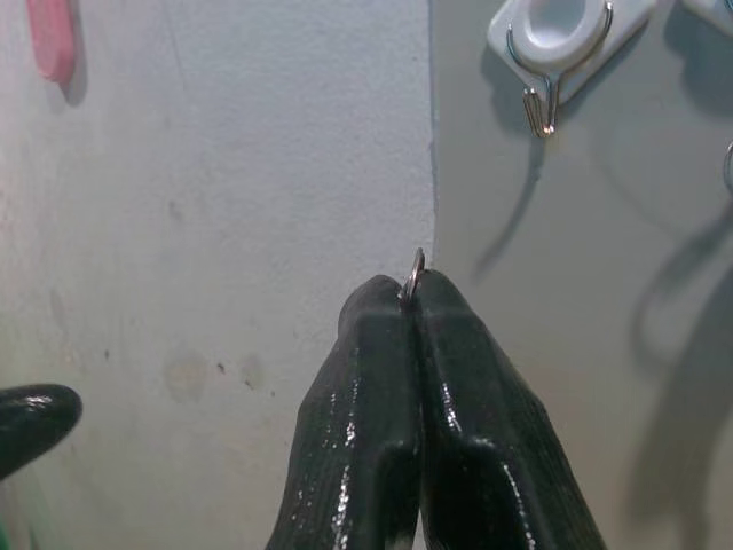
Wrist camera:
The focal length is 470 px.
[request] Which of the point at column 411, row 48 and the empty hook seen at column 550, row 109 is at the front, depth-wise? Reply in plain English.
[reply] The empty hook seen at column 550, row 109 is nearer.
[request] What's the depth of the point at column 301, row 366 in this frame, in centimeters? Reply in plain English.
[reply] About 26.4 cm from the camera.
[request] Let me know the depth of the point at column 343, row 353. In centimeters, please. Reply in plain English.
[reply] I'd say 7.0 cm.
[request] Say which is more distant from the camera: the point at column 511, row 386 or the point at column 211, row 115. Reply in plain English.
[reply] The point at column 211, row 115, by depth.
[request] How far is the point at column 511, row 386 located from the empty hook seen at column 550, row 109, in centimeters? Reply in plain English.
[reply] I get 11.4 cm.
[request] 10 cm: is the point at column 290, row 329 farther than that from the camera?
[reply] yes
